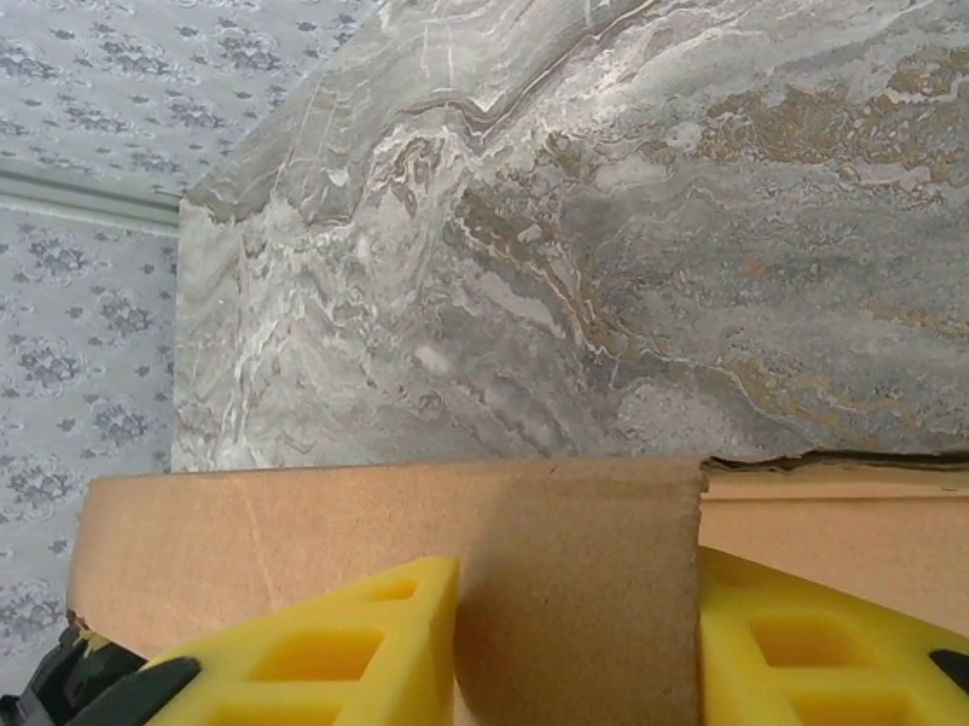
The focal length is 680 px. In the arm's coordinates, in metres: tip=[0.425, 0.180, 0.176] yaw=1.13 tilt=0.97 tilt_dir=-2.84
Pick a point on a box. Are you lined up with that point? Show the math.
Box: pixel (575, 550)
Where the gripper would land, going straight down: (563, 583)
Offset right in the image: about 0.012 m
Offset up in the image: about 0.006 m
Image right, in the arm's axes = (cos(yaw), sin(yaw)) = (cos(1.13), sin(1.13)) = (0.427, 0.904)
Image up, in the arm's axes = (-sin(yaw), cos(yaw)) = (-0.904, 0.427)
Move = offset right * image right + offset up * image up = 0.012 * (0.427, 0.904) + 0.006 * (-0.904, 0.427) = (0.000, 0.013) m
Target = tip + move = (0.425, 0.180) + (0.000, 0.013) = (0.425, 0.193) m
Distance to move = sqrt(0.000^2 + 0.013^2) = 0.013 m
Lined up (within 0.02 m)? 0.013 < 0.02, so yes
